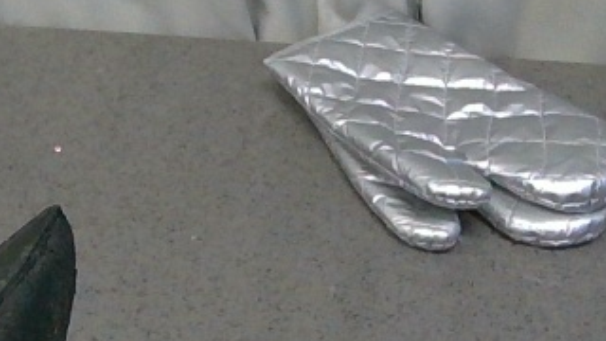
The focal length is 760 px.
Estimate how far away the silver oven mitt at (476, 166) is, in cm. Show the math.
Actual size ≈ 27.8 cm
Edge pixels: (268, 57), (602, 232)
Apparent size = sqrt((602 - 268)^2 + (232 - 57)^2) = 377 px
Depth = focal length * actual size / apparent size = 760 * 27.8 / 377 = 56.0 cm
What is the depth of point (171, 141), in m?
0.582
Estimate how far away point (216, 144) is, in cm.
58.0
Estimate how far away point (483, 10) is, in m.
0.660
